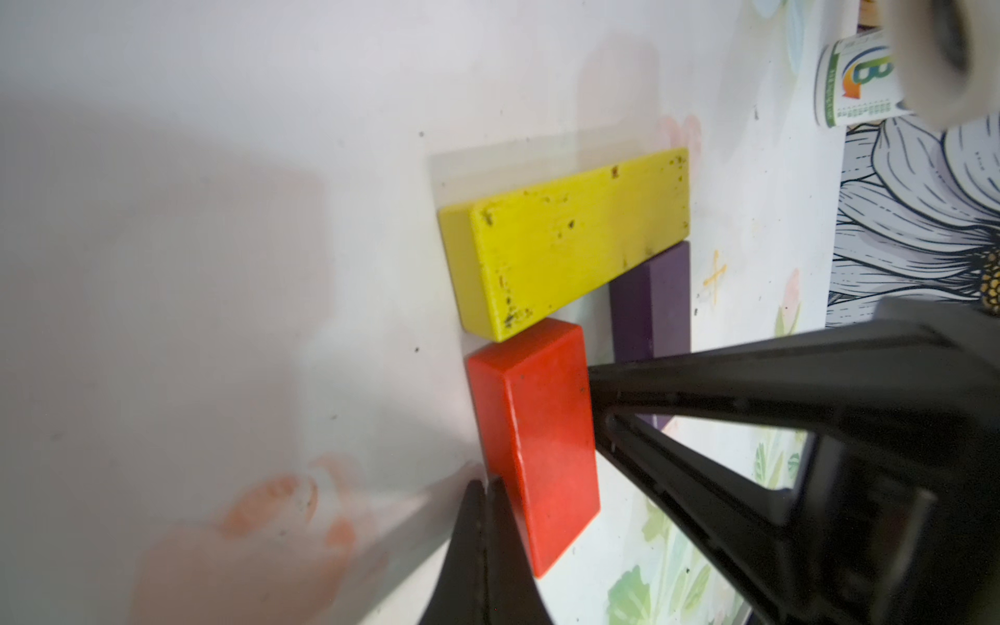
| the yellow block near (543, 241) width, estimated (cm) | 2.7 |
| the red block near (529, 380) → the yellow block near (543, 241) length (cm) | 3.1 |
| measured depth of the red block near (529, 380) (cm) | 8.3 |
